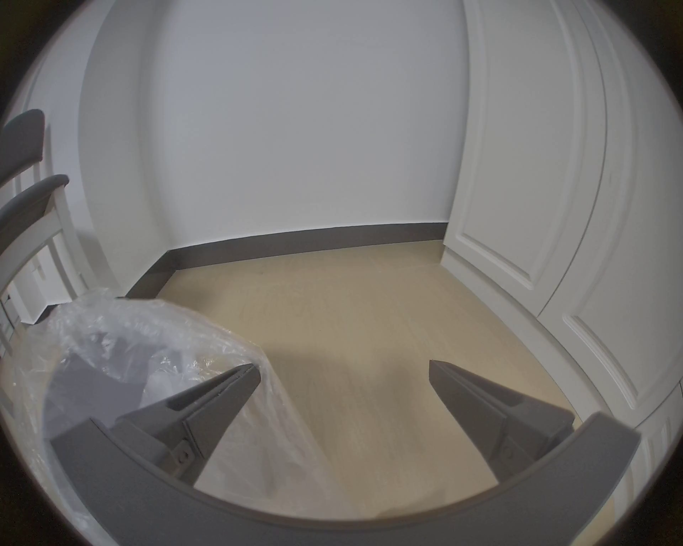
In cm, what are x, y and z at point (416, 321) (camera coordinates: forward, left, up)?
(43.5, -18.9, -12.1)

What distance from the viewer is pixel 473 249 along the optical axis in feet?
1.599

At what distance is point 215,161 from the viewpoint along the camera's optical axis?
1.527 feet

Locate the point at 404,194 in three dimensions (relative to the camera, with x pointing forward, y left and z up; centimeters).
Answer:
(69.6, -26.1, 32.5)

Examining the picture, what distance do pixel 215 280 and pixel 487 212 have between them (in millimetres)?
887

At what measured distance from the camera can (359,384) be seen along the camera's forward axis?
1.006ft

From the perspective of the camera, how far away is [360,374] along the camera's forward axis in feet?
1.060

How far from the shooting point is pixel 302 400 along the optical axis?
0.279 metres

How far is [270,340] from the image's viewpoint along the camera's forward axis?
15.07 inches

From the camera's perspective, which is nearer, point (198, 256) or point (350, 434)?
point (350, 434)

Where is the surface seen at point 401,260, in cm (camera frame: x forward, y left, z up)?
(69.3, -23.5, 5.2)

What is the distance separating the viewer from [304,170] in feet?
1.849

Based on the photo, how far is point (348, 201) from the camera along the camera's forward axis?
0.661m

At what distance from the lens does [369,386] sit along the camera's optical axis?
0.994 feet

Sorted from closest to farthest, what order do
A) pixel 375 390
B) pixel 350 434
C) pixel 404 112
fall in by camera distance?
pixel 350 434 < pixel 375 390 < pixel 404 112

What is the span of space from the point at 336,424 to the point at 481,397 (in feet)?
0.934

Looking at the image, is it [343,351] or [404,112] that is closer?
[343,351]

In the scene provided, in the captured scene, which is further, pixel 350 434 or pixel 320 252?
pixel 320 252

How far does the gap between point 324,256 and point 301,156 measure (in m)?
0.367

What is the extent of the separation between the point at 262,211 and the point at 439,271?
675mm

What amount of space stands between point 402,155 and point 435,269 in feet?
1.469

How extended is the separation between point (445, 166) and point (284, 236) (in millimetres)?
737

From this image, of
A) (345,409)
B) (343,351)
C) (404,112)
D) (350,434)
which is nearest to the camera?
(350,434)
